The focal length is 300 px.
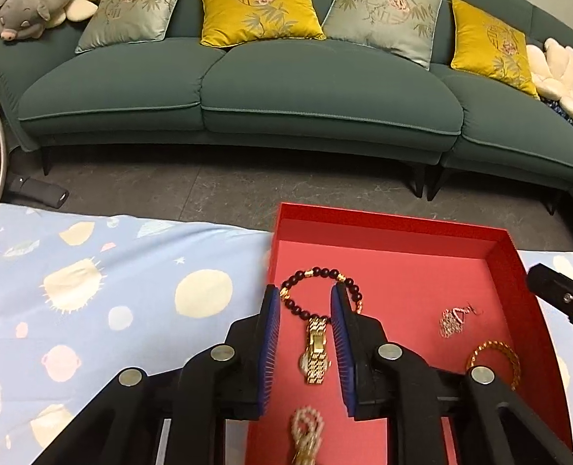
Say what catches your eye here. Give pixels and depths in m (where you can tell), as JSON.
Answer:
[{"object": "pearl strand", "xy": [307, 445]}, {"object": "blue spotted cloth", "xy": [81, 307], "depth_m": 0.225}, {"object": "dark bead bracelet", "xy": [304, 281]}, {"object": "teal sofa", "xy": [304, 85], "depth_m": 0.683}, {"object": "gold watch", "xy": [317, 348], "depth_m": 0.213}, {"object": "red tray", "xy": [408, 229], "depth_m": 0.272}]

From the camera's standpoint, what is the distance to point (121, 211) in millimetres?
853

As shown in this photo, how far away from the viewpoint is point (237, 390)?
0.233 feet

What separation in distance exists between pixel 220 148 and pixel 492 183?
3.715ft

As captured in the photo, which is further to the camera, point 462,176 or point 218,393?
point 462,176

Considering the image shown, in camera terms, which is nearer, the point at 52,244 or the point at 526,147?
the point at 52,244

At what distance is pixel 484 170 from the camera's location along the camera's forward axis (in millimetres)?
806

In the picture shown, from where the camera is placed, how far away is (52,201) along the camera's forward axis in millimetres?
816

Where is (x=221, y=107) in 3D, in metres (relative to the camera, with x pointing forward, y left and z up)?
(0.696, 0.162, 0.305)

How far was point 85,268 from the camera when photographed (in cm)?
24.7

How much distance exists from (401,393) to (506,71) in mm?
1295

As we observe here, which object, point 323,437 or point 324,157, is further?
point 324,157

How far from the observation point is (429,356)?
0.221m

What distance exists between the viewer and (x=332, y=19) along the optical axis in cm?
90.0

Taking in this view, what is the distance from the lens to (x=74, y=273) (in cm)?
24.2

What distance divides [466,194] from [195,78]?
1004 millimetres

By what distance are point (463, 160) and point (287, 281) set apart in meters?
0.800

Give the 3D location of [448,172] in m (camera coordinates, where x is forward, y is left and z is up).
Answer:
(0.888, -0.529, 0.193)
